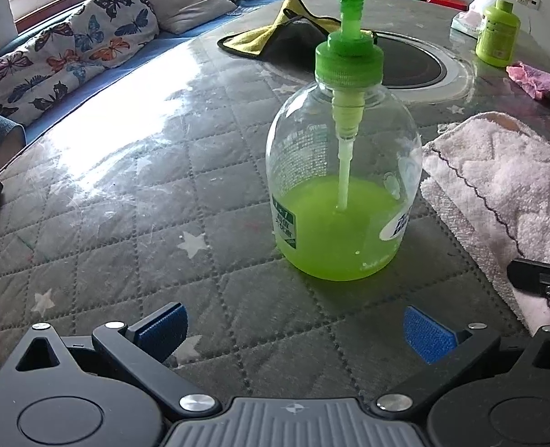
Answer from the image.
Report the depth value at the point at <29, 60>. Tell me briefly.
About 1.14 meters from the camera.
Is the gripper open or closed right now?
The gripper is open.
Compare the depth of the point at <374, 264> and the point at <364, 98>. Which is farther? Tell me briefly.
The point at <374, 264> is further away.
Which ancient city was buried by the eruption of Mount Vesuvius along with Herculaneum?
Pompeii was buried by the eruption in AD 79.
How far does the point at <488, 347> lie from the point of view of this shot? Tell me briefly.
Estimated at 0.07 meters.
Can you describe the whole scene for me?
A clear pump bottle partly filled with green liquid stands on a grey quilted surface patterned with stars. A pale towel lies to its right, and a yellow and black cloth and another green bottle are farther back. A butterfly-patterned fabric is at the upper left, and the gripper's two fingers with blue pads reach in from the bottom.
The quilted grey table seen at <122, 195> is how far from the camera? Tell me briefly.
Looks like 0.27 meters.
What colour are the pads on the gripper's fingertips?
Blue
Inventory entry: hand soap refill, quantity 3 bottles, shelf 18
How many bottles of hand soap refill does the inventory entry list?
3 bottles
